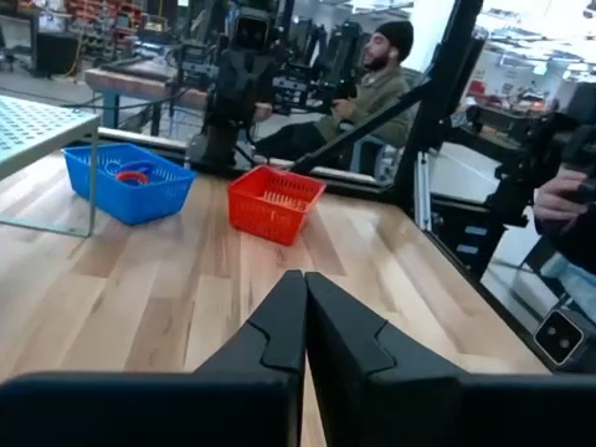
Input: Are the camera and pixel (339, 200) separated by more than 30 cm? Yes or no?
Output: Yes.
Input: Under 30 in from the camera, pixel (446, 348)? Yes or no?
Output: Yes.
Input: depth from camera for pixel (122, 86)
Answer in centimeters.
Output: 167.3 cm.
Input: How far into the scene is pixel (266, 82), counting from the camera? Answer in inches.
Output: 21.6 in.
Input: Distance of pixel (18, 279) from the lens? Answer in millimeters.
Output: 351 mm.
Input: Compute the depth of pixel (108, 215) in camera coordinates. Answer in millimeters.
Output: 496 mm.
